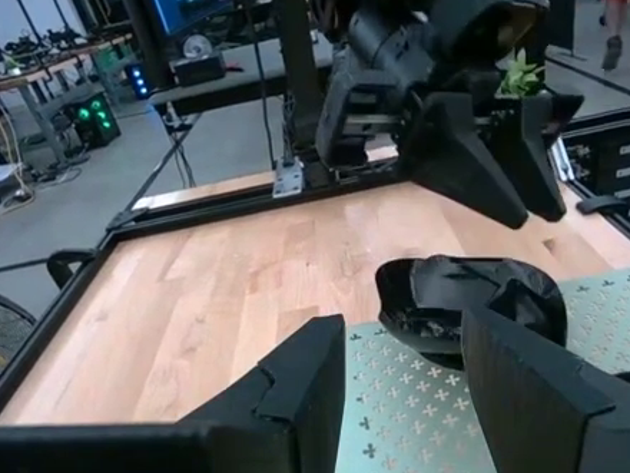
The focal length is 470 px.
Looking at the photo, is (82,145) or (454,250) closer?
(454,250)

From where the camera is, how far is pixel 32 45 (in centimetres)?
491.9

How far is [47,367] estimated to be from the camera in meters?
0.571

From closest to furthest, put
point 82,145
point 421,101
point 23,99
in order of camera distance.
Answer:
point 421,101
point 23,99
point 82,145

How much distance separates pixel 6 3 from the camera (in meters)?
4.911

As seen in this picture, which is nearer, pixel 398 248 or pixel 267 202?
pixel 398 248

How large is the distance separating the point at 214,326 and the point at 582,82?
4000mm

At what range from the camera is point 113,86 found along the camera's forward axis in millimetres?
5775

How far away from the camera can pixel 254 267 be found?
655mm

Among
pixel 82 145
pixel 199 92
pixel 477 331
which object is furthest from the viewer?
pixel 82 145

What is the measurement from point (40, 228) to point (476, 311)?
3.995 m

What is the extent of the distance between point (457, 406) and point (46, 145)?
562.1 cm

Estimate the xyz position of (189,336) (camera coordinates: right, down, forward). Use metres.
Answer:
(-0.145, 0.117, 0.556)

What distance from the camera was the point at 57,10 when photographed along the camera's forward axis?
16.820ft

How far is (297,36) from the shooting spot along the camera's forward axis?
62.9 cm

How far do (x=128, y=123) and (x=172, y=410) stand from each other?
5.936 metres

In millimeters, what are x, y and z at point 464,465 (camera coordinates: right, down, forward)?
(67, 102, 200)

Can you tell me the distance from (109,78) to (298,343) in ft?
20.900

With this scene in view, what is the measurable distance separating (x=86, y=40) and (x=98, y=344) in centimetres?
570.4

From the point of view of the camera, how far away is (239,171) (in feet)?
11.390

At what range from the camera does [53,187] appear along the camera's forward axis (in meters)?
4.339

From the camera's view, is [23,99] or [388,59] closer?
[388,59]

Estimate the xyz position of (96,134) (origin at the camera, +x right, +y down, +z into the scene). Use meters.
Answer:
(-2.348, -1.109, 5.228)
